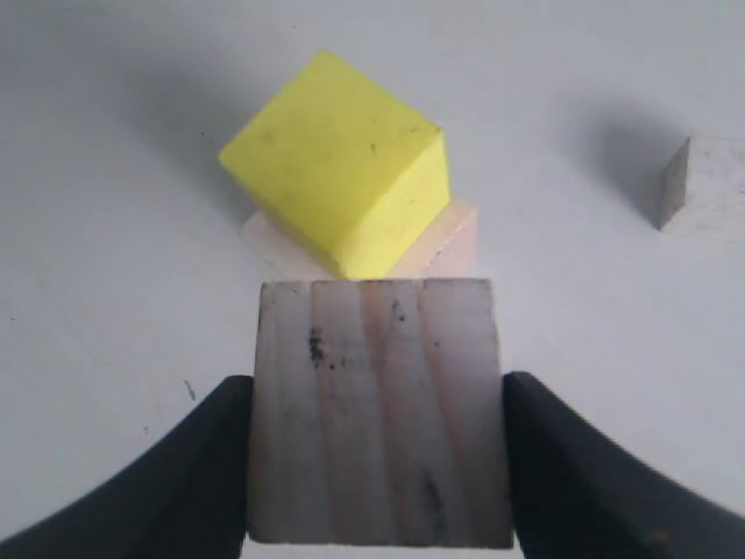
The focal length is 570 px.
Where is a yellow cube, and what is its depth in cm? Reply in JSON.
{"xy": [340, 162], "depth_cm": 19.9}
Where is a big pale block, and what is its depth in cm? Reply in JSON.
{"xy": [340, 454], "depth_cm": 8.5}
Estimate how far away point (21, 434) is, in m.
0.34
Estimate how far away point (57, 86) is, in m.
0.42
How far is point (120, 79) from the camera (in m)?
0.41
